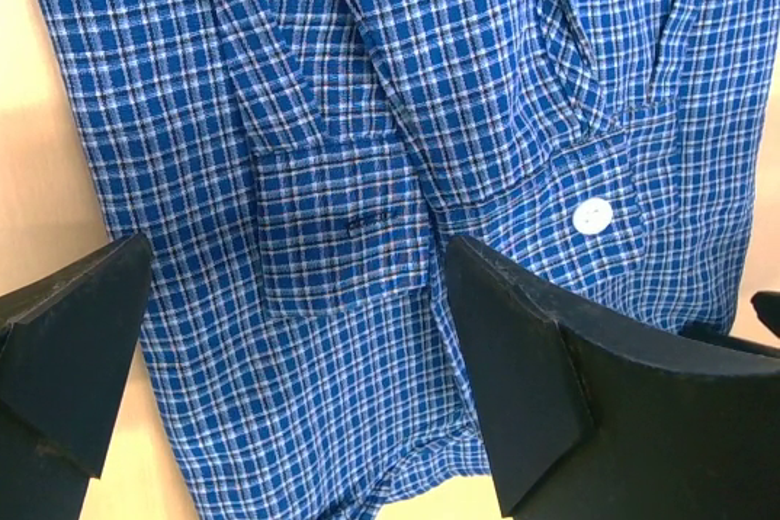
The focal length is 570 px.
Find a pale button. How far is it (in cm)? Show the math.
Location: (594, 214)
Edge pixels: (573, 216), (612, 216)
Size in the image = 612 - 573 = 39 px
Real size ≈ 1.3 cm
Depth = focal length * real size / size in the image = 570 * 1.3 / 39 = 19.0 cm
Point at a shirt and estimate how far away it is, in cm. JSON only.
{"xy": [352, 47], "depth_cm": 16.2}
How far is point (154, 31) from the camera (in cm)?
14.0
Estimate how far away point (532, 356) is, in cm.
9.3
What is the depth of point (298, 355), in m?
0.19
